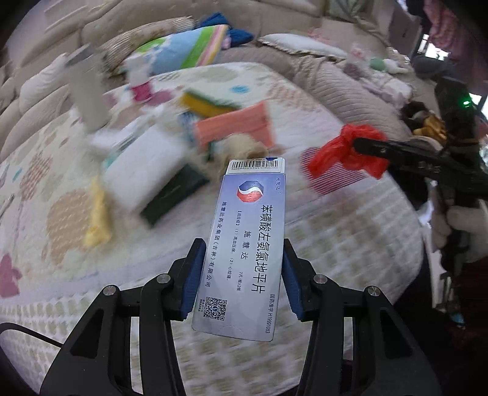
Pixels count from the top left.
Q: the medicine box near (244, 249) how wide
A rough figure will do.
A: 45 millimeters
